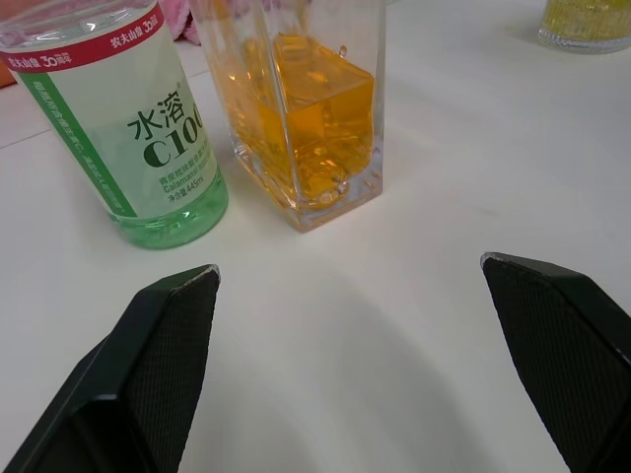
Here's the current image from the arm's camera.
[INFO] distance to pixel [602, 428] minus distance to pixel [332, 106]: -0.101 m
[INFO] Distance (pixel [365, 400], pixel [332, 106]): 0.115 m
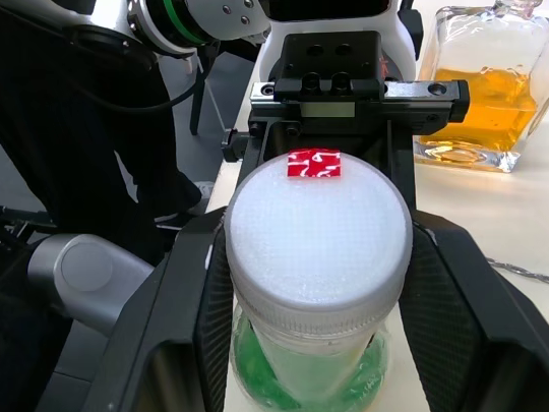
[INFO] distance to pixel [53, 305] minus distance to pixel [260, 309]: 0.303 m
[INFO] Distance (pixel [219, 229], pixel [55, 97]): 0.577 m
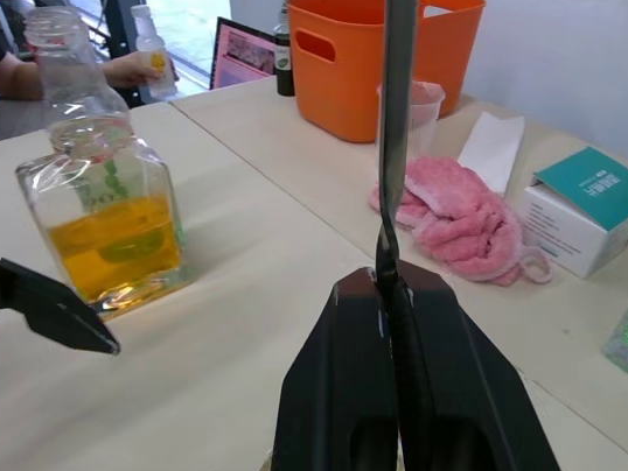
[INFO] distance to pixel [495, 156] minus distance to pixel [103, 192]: 0.239 m
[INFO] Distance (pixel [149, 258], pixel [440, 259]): 0.239 m
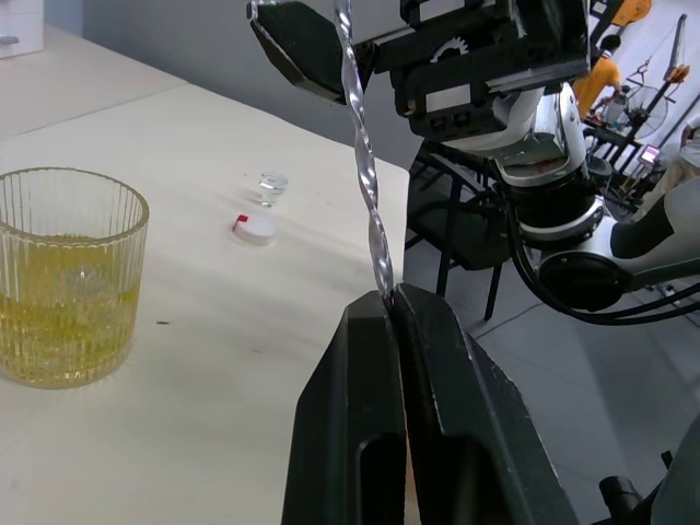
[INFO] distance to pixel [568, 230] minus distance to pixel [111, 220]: 0.081 m
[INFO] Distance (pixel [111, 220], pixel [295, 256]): 0.186 m
